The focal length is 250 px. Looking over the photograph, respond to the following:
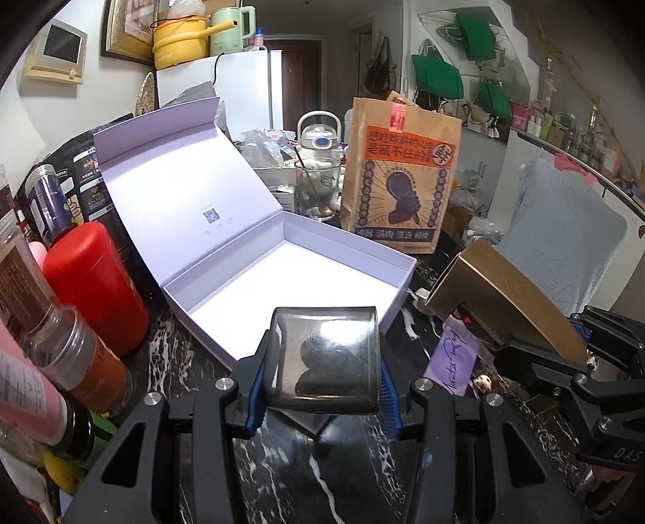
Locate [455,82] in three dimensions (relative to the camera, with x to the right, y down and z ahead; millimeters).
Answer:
(1022, -1448, 1256)

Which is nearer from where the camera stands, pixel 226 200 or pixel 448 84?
pixel 226 200

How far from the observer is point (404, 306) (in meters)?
0.310

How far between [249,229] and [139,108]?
45.7 centimetres

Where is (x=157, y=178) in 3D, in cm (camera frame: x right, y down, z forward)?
(-23.0, -13.3, 27.4)

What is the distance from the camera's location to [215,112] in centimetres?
34.1

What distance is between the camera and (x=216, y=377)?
9.03 inches

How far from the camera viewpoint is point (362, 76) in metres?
2.253

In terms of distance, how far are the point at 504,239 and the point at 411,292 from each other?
0.654 m

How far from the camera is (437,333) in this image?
0.276 metres

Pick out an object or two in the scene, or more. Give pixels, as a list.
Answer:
- smoky clear case [325,359]

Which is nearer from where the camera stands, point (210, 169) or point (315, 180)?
point (210, 169)

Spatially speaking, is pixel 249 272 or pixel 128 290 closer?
pixel 128 290

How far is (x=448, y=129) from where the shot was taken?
0.262 m

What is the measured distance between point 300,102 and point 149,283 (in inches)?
151.50

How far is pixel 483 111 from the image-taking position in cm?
159.4

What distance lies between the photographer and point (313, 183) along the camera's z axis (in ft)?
1.585

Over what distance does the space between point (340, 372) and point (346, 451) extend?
0.513 feet
